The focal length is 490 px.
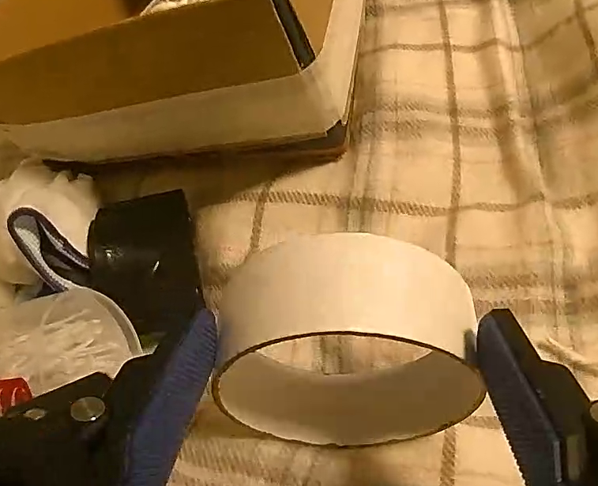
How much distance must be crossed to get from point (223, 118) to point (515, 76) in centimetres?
15.6

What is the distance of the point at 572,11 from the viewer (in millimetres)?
213

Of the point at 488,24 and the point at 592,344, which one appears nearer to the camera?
the point at 592,344

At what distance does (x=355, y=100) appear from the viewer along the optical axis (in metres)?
0.249

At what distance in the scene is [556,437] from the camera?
6.8 centimetres

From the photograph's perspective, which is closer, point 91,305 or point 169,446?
point 169,446

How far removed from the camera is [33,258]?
18.2 cm

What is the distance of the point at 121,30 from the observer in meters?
0.168

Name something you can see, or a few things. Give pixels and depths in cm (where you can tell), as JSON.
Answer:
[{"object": "white tape roll", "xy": [349, 329]}, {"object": "cardboard box", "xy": [167, 36], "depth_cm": 17.0}, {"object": "jar", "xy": [49, 344], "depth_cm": 16.6}]

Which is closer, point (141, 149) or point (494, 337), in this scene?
point (494, 337)

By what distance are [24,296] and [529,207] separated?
0.276 meters

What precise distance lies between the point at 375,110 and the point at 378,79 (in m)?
0.021

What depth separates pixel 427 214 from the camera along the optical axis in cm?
21.3

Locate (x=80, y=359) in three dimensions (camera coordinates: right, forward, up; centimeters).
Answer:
(-8.2, 16.5, -4.5)

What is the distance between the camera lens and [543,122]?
0.710ft

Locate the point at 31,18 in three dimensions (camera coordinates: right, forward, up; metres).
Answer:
(-0.181, 0.260, 0.139)

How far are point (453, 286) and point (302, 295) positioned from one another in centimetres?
3.9

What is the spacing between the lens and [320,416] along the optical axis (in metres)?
0.156
